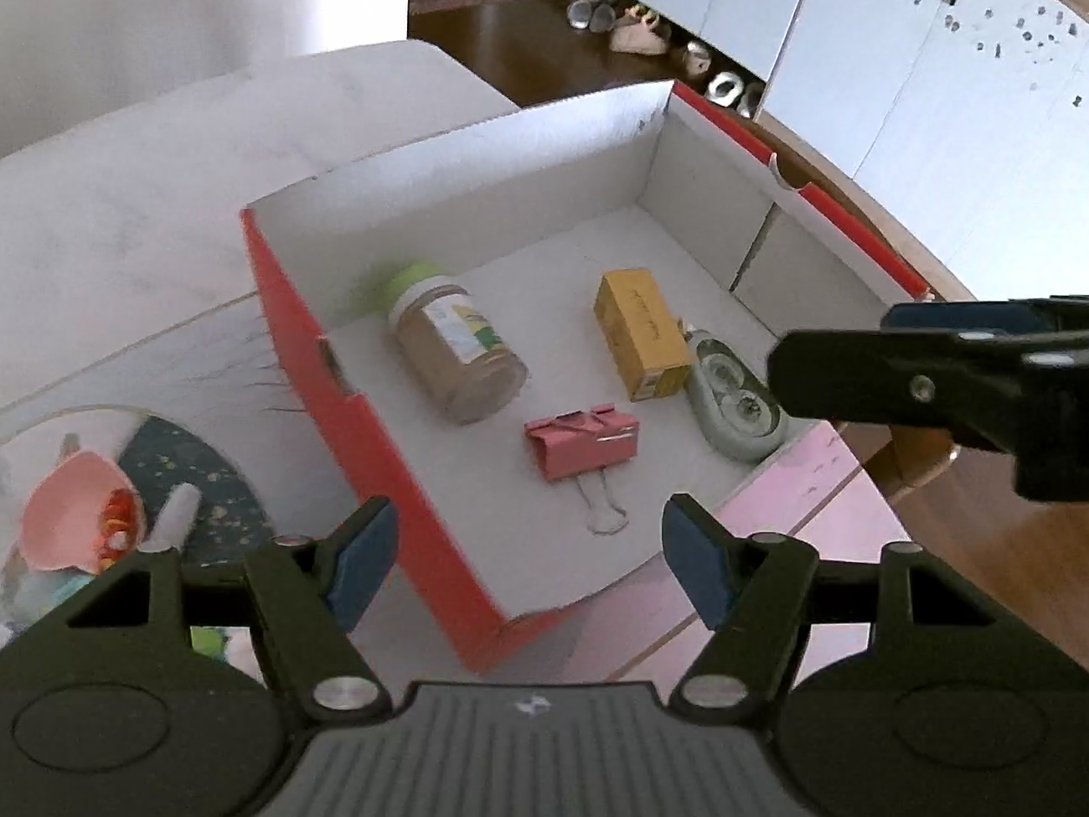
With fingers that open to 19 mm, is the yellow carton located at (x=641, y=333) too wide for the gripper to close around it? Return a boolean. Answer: true
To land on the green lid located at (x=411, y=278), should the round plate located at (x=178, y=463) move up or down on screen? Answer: up
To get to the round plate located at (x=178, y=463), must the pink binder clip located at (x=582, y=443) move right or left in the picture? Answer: left
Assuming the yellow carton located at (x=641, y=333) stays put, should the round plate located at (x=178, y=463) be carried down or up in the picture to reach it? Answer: up
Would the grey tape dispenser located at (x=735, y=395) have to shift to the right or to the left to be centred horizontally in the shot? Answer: left
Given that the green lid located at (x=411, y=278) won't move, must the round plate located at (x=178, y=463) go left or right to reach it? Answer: right
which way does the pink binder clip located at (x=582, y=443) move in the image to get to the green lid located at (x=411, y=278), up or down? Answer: up
